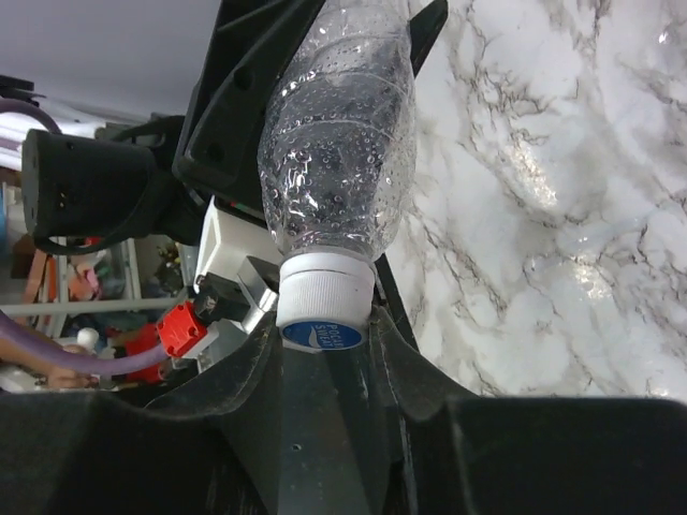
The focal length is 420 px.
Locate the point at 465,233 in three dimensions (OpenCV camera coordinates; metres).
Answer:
(0.119, -0.026, 0.421)

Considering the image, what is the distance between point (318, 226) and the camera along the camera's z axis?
137 millimetres

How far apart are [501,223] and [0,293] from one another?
2616mm

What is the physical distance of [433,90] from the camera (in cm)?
45.3

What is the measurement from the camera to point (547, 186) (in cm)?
35.8

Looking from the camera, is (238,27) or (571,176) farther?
(571,176)

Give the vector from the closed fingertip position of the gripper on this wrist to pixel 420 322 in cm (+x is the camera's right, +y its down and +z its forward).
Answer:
(8.7, 4.9, 31.6)

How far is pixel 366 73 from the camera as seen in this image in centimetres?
15.4

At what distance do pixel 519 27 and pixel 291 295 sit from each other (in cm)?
37.7

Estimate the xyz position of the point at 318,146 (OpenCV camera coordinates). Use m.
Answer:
(-0.009, -0.038, 0.141)

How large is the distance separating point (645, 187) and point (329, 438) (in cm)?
47.2

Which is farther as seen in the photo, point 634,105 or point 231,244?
point 634,105

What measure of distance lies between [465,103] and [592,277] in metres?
0.207

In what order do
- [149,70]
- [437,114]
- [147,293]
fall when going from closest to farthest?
[437,114]
[149,70]
[147,293]

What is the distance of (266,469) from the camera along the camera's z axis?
0.086 m

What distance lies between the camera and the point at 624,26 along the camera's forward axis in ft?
1.036

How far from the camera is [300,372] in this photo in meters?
0.636

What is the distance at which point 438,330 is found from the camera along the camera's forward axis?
1.462 ft

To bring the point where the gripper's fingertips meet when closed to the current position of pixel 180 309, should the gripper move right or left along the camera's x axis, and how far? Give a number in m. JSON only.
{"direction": "left", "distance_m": 0.064}

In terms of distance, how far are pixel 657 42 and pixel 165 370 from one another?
1123 millimetres

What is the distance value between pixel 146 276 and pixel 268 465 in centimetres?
249.7

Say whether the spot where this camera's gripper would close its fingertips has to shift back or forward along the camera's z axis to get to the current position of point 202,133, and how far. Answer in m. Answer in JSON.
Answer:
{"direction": "forward", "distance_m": 0.019}

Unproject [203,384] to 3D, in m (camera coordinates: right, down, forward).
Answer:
(-0.028, 0.024, 0.081)

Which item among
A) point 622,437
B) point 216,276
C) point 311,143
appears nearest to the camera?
point 622,437

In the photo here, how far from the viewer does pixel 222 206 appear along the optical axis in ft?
0.651

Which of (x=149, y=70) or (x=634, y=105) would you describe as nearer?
(x=634, y=105)

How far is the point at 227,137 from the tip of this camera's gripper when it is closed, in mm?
85
